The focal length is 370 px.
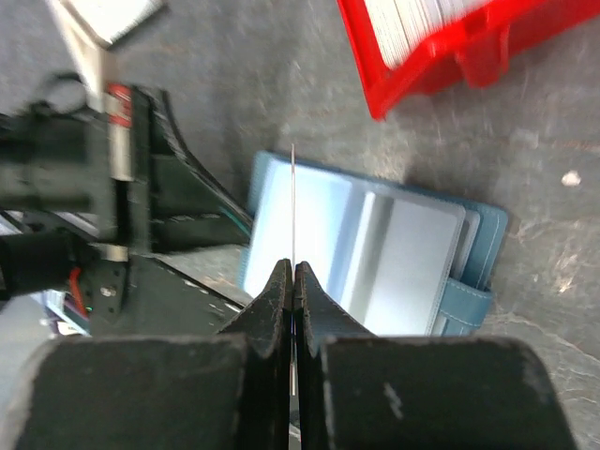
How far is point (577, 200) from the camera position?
0.18 meters

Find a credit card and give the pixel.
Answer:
(292, 187)

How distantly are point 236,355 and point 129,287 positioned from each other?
1.186 ft

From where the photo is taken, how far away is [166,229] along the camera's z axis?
23.5 cm

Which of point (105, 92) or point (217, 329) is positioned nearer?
point (105, 92)

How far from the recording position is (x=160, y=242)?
0.24 m

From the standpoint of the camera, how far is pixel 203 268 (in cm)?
30.7

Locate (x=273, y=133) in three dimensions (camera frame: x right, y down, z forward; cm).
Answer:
(-1.8, -6.6, 26.2)

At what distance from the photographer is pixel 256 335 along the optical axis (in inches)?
3.06

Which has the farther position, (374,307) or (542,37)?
(374,307)

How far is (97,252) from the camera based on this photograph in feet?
1.20

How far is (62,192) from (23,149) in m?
0.03

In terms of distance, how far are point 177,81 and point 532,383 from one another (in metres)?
0.33

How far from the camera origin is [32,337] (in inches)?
17.88

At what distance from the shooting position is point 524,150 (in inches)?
7.40

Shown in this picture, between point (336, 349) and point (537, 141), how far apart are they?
0.20m

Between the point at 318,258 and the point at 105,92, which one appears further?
the point at 318,258

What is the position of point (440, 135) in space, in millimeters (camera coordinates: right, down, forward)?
(80, -52, 208)
